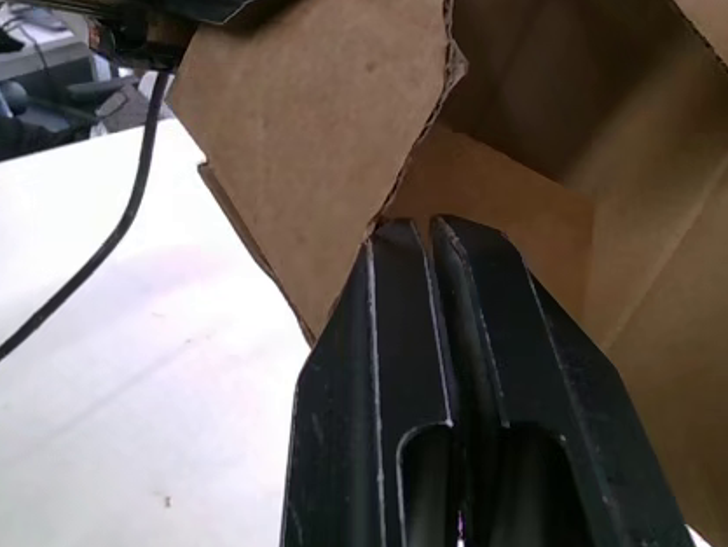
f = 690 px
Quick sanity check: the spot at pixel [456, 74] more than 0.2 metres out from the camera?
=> no
